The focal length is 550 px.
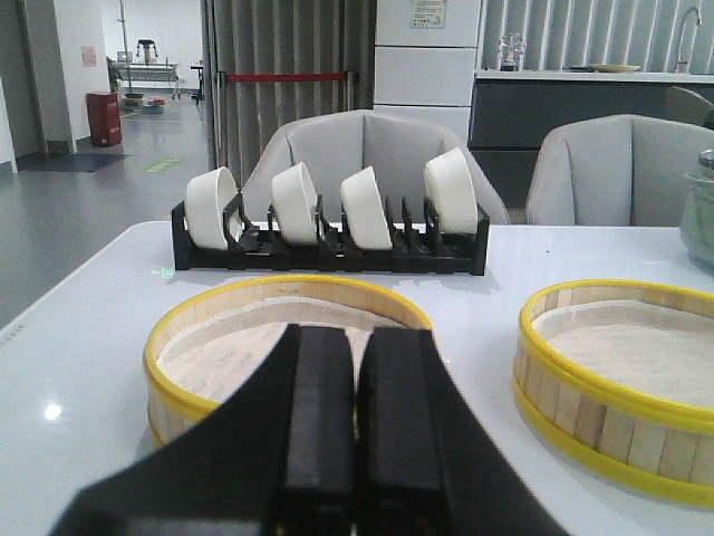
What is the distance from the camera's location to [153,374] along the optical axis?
0.365 meters

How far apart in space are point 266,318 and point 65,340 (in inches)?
7.77

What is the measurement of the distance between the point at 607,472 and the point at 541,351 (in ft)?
0.289

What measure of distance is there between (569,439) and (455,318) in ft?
0.726

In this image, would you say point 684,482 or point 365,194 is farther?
point 365,194

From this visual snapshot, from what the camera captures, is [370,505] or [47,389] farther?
[47,389]

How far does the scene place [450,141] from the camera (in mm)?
1044

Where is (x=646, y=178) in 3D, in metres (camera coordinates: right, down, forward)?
(0.565, -0.127, 1.079)

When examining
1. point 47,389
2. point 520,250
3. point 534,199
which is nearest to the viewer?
point 47,389

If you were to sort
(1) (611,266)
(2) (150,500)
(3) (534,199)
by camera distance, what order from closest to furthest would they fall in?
(2) (150,500) → (1) (611,266) → (3) (534,199)

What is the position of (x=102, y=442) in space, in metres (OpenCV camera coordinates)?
(-0.182, 0.142, 0.393)

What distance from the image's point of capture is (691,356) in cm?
46.7

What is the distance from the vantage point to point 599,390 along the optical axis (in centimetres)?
36.3

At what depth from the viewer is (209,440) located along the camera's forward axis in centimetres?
7.6

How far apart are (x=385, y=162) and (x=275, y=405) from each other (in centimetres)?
100.3

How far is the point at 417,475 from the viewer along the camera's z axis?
74mm

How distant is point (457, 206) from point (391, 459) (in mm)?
636

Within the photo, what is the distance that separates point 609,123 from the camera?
1.120m

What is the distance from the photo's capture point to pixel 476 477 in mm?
74

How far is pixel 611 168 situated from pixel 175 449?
116.1 cm

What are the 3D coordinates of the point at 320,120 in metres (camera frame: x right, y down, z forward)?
(-0.073, -0.241, 1.071)

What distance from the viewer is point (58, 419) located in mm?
417

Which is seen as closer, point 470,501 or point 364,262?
point 470,501
